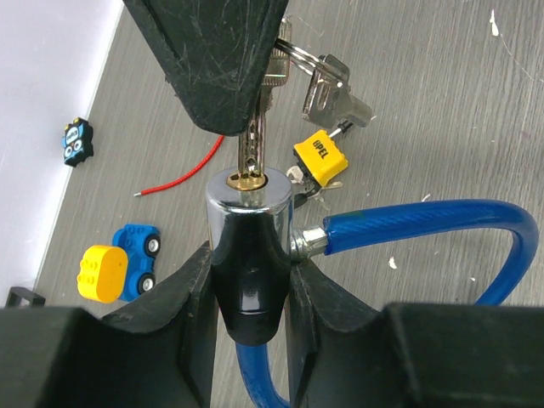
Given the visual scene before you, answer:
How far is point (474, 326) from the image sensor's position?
34 mm

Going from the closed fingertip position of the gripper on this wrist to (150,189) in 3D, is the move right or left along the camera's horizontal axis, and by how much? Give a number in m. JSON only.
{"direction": "left", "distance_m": 0.156}

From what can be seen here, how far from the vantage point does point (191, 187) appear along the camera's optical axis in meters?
0.46

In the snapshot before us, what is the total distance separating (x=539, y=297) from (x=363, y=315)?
27.7cm

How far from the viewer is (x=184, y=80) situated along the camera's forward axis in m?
0.08

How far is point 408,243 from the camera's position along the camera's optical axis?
330 millimetres

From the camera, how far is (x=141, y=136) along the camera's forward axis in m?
0.52

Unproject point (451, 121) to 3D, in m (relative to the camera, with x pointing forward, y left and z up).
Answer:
(0.335, -0.161, 0.074)

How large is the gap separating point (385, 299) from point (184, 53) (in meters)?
0.30

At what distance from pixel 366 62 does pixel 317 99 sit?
31.9cm

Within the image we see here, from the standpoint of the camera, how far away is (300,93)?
1.361 ft

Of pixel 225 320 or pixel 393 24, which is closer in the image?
pixel 225 320

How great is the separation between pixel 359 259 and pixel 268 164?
0.15 m

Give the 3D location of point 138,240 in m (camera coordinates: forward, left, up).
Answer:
(0.442, 0.164, -0.044)

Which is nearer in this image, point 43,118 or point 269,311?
point 269,311

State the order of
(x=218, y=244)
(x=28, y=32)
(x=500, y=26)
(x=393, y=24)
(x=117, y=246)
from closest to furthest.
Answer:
(x=218, y=244), (x=500, y=26), (x=393, y=24), (x=117, y=246), (x=28, y=32)

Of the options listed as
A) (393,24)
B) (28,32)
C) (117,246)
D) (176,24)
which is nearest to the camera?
(176,24)

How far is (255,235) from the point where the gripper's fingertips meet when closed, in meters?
0.05

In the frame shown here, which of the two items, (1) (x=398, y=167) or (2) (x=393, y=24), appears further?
(2) (x=393, y=24)

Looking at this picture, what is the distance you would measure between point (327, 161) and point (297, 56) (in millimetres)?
267

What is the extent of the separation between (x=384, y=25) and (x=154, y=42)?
372 mm

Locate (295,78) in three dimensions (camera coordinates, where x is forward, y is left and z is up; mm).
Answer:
(422, -26, 143)

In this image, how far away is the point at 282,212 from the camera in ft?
0.32

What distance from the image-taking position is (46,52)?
546 millimetres

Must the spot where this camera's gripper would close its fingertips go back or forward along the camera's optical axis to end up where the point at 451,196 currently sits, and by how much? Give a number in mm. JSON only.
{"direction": "forward", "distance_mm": 173}

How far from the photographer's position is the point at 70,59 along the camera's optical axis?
1.902ft

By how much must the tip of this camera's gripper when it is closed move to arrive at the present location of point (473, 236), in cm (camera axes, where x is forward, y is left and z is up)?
(15.9, -17.6, -0.8)
